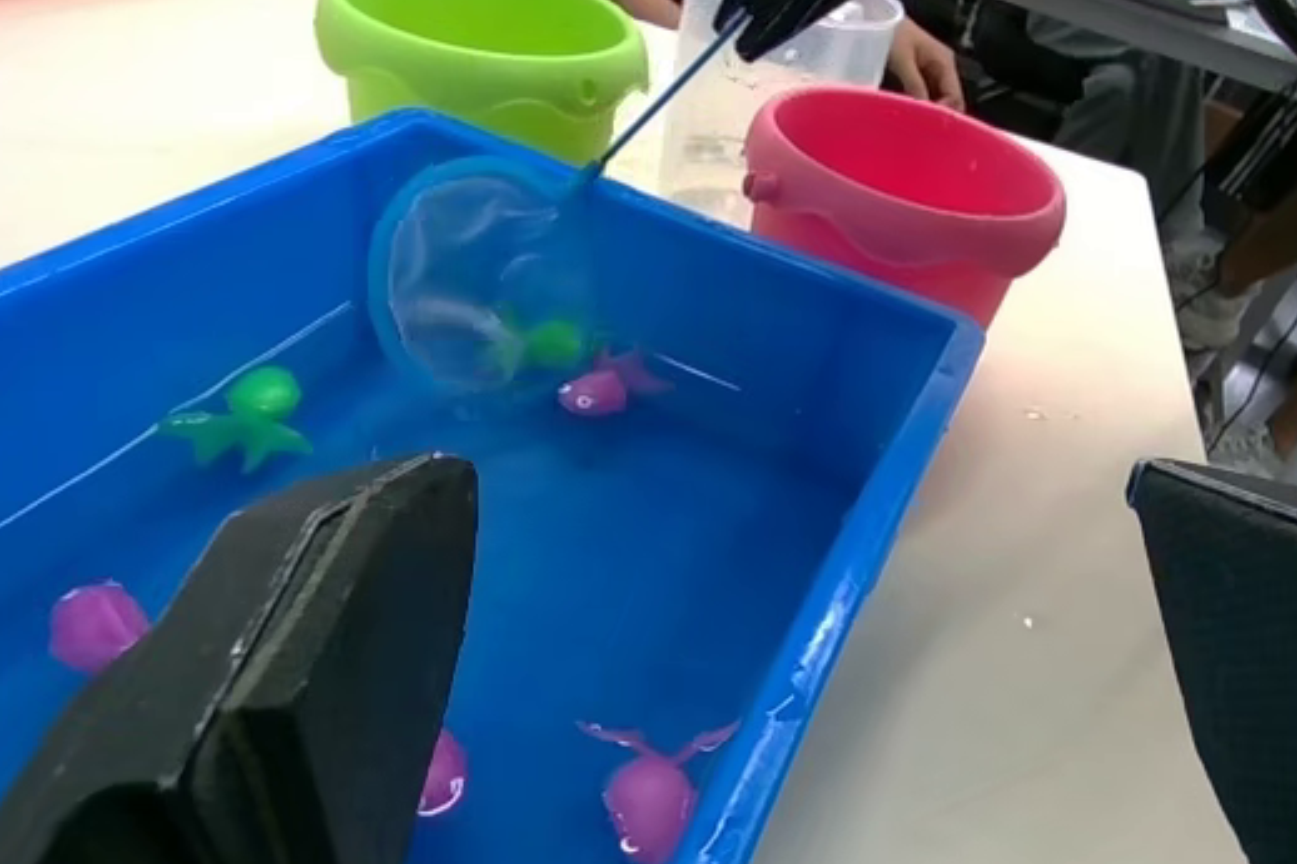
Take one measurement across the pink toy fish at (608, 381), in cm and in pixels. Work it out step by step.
Physical span ≈ 2.9 cm
Edge pixels: (562, 402), (645, 366)
Apparent span = √((645 - 562)² + (402 - 366)²) = 90 px
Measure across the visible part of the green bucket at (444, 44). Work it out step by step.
Physical span ≈ 10.9 cm
Edge pixels: (317, 19), (644, 84)
Apparent span = √((644 - 317)² + (84 - 19)²) = 333 px
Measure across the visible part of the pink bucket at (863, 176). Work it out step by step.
Physical span ≈ 10.6 cm
Edge pixels: (749, 130), (1048, 251)
Apparent span = √((1048 - 749)² + (251 - 130)²) = 323 px
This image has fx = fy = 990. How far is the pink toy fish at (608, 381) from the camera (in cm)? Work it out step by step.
Distance = focal length · physical span / apparent span = 990 · 2.9 / 90 = 31.9 cm
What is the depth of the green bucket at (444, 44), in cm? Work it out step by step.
Distance = focal length · physical span / apparent span = 990 · 10.9 / 333 = 32.4 cm
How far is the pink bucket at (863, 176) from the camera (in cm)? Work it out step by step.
Distance = focal length · physical span / apparent span = 990 · 10.6 / 323 = 32.5 cm
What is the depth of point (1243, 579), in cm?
7.9
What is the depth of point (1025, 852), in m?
0.242
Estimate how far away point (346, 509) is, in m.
0.072
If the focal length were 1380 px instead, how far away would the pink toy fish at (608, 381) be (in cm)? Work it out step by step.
Distance = focal length · physical span / apparent span = 1380 · 2.9 / 90 = 44.5 cm
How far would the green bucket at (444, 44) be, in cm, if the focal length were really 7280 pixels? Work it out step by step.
Distance = focal length · physical span / apparent span = 7280 · 10.9 / 333 = 238.3 cm
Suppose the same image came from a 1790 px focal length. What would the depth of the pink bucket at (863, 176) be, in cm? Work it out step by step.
Distance = focal length · physical span / apparent span = 1790 · 10.6 / 323 = 58.7 cm
